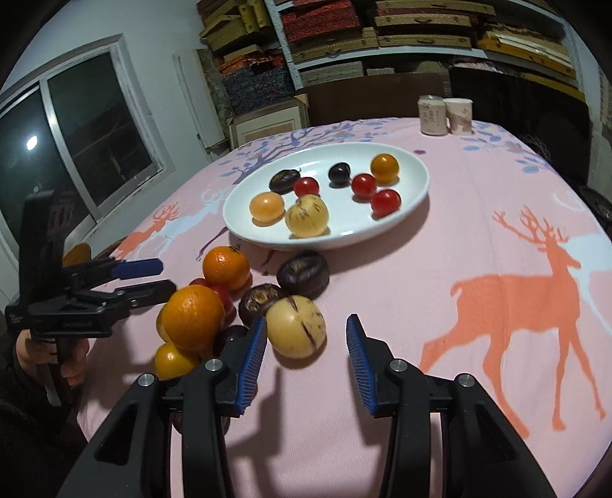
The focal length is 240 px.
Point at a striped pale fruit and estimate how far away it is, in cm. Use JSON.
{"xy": [297, 331], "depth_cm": 13.6}
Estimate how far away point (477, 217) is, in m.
0.202
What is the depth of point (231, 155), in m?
0.657
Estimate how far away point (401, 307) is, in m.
0.158
